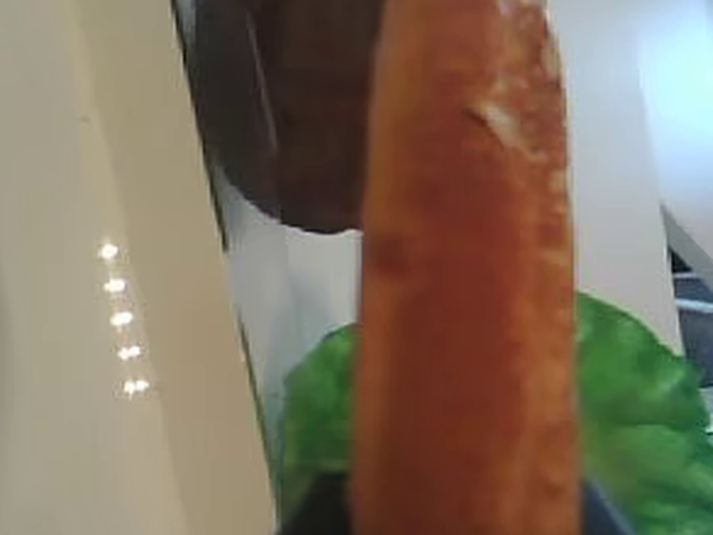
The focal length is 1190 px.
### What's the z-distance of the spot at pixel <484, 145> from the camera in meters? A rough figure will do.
0.09 m

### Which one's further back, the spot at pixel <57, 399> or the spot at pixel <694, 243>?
the spot at pixel <694, 243>

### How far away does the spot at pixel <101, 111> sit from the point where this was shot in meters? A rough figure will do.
0.31 m

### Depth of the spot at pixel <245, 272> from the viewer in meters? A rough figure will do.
0.34 m

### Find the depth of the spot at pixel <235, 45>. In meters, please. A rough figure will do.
0.33 m

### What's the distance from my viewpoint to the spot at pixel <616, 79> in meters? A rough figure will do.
0.69 m

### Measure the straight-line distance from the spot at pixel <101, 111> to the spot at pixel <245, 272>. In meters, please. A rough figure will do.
0.06 m

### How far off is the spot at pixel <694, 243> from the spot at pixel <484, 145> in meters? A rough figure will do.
1.02 m

